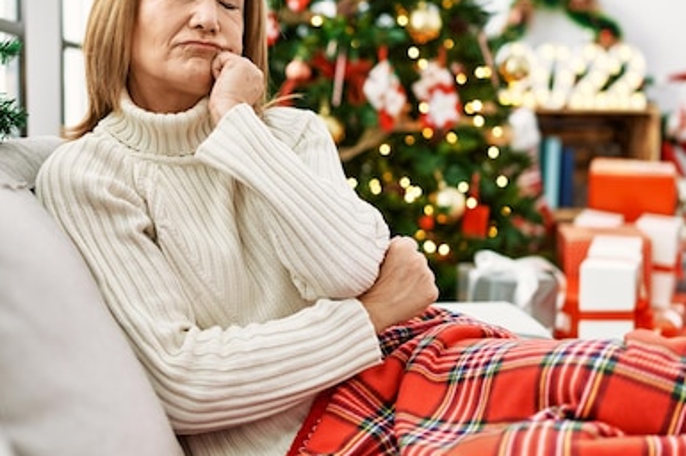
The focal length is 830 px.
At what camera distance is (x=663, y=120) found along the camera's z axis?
157 inches

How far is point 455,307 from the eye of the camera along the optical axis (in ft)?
5.83

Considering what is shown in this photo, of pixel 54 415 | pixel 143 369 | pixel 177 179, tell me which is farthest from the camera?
pixel 177 179

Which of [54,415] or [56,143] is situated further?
[56,143]

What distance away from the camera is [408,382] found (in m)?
1.04

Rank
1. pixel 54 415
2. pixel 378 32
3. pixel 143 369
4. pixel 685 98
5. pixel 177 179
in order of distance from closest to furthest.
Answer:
pixel 54 415 < pixel 143 369 < pixel 177 179 < pixel 378 32 < pixel 685 98

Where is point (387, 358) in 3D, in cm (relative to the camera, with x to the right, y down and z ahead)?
(6, 17, 110)

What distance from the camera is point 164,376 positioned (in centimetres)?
92

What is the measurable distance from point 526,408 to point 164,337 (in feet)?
1.32

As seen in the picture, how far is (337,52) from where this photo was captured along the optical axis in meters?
2.84

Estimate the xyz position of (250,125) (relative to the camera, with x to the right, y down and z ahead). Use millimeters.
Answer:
(-126, -139, 1119)

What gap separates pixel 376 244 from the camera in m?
1.13

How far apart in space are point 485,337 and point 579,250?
1.80 meters

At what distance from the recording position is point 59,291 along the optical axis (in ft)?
2.36

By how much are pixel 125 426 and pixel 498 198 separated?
2.43 meters

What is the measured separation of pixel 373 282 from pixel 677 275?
7.40ft

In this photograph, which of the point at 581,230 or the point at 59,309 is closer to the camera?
the point at 59,309

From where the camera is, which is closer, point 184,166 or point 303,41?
point 184,166

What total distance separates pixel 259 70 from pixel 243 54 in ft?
0.46

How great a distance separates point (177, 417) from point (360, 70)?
213 cm

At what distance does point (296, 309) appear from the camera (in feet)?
3.80

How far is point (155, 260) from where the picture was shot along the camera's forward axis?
1.02m

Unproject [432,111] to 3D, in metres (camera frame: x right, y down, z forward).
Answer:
(0.31, -0.41, 2.90)
